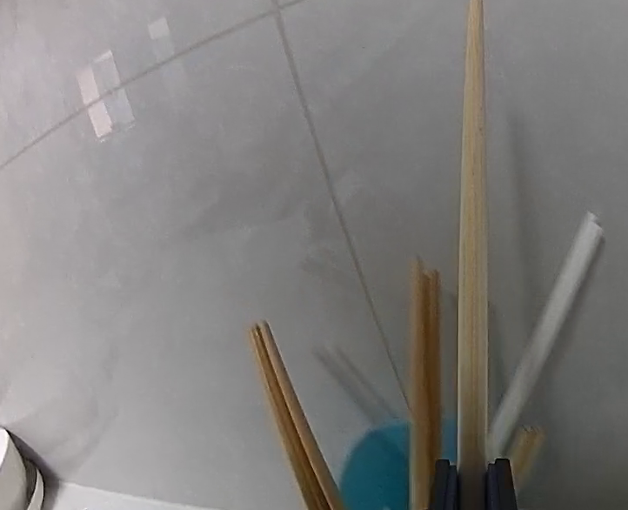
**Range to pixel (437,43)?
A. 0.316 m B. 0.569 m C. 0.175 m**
C

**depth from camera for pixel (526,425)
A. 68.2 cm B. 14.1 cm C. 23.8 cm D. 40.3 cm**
C

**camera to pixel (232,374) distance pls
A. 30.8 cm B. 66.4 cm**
A

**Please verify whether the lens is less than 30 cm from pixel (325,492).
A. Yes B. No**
A

